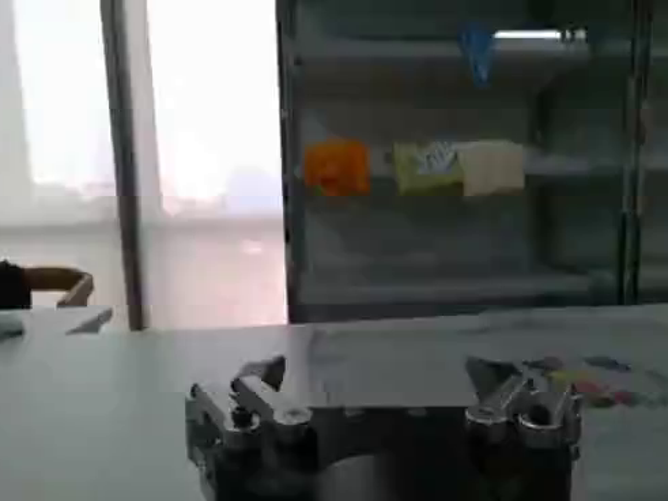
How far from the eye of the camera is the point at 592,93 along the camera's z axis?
1.317m

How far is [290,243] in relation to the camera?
3.880ft

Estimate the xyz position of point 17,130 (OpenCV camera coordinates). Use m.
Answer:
(-1.260, -0.479, 1.825)

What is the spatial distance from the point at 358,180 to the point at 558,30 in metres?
0.885

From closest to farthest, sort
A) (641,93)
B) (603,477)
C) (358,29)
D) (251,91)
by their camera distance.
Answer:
(603,477) < (641,93) < (358,29) < (251,91)

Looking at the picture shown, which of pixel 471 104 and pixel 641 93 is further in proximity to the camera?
pixel 471 104

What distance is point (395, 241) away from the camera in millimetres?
1658

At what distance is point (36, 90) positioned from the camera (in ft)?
5.939

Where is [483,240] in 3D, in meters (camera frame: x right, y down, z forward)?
(0.565, -0.038, 1.672)

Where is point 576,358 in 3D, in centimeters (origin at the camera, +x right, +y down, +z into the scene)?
(31.5, 14.0, 56.7)

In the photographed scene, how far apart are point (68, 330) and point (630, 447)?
2.727 ft

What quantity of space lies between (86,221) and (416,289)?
4.579ft

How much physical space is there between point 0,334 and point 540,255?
1608 mm

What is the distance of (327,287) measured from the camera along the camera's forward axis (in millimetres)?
1350

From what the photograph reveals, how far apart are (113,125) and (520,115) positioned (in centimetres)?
157.7

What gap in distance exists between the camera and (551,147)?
1576 mm

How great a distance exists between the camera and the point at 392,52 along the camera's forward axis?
1.262 metres

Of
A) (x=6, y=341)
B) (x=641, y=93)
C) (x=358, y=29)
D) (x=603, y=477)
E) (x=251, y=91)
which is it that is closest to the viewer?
(x=603, y=477)

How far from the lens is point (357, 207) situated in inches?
64.48

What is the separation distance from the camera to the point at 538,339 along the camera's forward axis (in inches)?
25.35

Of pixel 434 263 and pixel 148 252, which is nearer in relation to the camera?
pixel 434 263

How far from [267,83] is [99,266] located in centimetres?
101.8

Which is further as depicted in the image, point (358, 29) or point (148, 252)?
point (148, 252)
